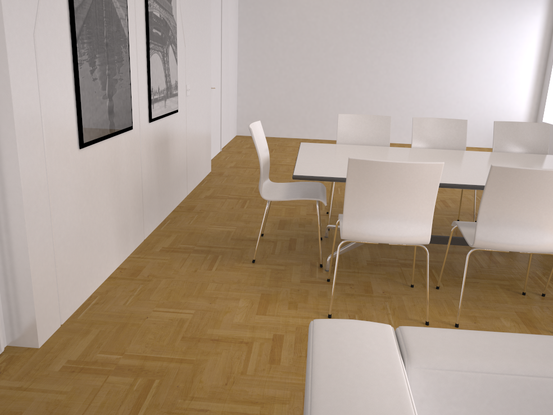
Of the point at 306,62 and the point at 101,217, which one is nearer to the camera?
the point at 101,217

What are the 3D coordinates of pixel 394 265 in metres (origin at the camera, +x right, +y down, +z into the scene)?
(0.84, 0.41, 3.55)

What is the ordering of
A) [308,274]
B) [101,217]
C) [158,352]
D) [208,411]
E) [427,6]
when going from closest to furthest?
[208,411]
[158,352]
[101,217]
[308,274]
[427,6]

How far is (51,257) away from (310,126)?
6805mm

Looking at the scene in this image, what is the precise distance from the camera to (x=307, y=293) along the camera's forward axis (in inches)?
121

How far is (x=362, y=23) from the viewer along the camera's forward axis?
27.2 ft

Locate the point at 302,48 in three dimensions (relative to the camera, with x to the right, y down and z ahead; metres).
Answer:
(0.45, -2.72, 8.48)

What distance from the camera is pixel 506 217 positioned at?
2570mm

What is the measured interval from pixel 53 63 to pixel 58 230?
32.4 inches

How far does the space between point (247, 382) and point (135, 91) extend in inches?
86.3

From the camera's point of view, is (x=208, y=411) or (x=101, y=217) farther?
(x=101, y=217)

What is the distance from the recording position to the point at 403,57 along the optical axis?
27.5ft

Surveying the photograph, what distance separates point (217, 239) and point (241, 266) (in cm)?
55

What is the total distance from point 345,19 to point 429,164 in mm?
6543

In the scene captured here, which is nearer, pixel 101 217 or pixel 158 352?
pixel 158 352

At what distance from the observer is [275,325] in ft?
8.87

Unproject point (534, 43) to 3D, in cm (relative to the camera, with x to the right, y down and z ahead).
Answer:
(425, -271, 815)

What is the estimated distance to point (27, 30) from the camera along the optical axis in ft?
7.07

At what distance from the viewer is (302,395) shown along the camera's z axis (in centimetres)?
216

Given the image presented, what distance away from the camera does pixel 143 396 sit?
212 centimetres

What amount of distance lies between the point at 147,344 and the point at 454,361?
6.08ft

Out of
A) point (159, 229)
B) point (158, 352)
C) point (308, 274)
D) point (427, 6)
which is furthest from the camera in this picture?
point (427, 6)

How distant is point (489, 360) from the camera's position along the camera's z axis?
0.96m
